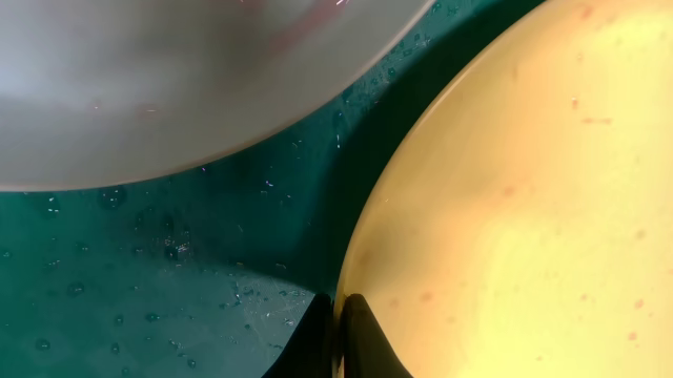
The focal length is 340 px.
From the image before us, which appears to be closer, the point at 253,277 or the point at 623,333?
the point at 253,277

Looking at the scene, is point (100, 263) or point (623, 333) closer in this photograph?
point (100, 263)

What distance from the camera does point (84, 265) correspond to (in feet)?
0.29

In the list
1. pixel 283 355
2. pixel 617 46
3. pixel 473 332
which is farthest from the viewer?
pixel 473 332

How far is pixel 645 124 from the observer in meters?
0.10

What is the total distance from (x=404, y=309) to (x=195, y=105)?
79 millimetres

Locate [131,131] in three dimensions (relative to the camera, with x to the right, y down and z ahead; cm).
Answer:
(-4.8, -1.4, 7.9)

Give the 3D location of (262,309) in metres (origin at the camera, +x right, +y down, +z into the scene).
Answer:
(-0.022, 0.035, 0.101)

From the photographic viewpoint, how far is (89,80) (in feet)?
0.25

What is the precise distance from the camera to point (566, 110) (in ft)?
0.30

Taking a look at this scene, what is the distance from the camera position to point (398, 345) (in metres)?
0.10

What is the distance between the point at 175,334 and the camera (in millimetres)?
100

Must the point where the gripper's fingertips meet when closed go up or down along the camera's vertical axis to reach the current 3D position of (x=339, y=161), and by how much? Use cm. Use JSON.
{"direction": "up", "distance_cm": 4.1}

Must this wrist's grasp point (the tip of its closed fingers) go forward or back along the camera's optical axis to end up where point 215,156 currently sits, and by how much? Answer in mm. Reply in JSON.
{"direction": "back", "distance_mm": 25}

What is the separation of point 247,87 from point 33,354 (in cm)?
9.8

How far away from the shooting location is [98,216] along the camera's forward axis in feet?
0.28

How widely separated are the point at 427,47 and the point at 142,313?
0.11 m

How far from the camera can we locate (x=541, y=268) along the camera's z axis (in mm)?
104

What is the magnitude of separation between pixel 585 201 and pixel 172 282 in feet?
0.40

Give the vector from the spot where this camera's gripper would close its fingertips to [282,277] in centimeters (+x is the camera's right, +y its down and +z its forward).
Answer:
(-1.5, -0.8, 0.3)

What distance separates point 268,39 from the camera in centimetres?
7.8

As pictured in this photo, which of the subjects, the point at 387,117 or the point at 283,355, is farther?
the point at 387,117

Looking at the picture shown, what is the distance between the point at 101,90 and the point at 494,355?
136 millimetres

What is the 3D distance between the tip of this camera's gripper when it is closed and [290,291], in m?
0.01

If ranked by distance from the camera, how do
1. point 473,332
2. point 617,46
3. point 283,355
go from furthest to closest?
point 473,332 → point 617,46 → point 283,355

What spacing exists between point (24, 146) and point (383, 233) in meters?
0.09

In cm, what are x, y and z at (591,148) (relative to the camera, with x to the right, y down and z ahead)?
(7.1, -1.2, 9.5)
